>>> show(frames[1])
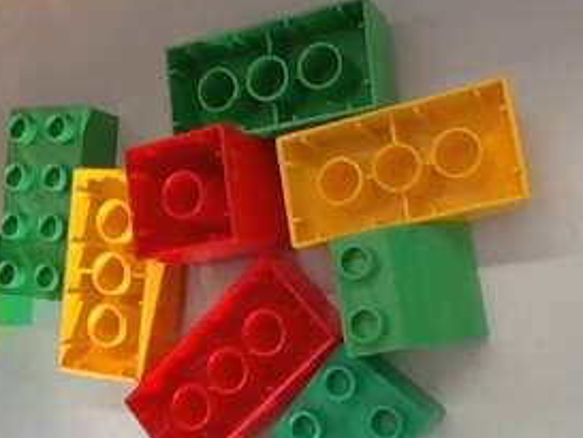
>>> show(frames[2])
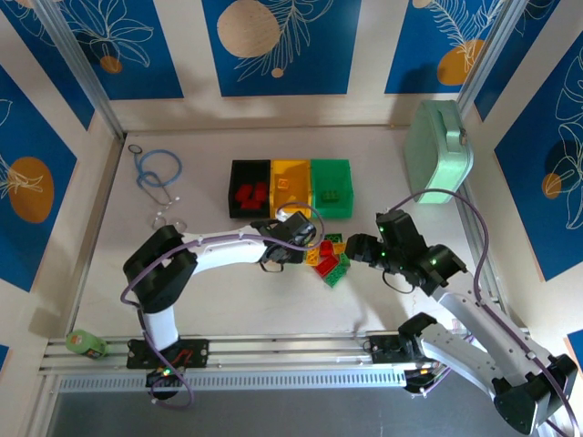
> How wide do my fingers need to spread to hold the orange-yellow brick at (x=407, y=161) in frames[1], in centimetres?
3.2 centimeters
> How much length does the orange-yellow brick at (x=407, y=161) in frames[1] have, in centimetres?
6.4 centimeters
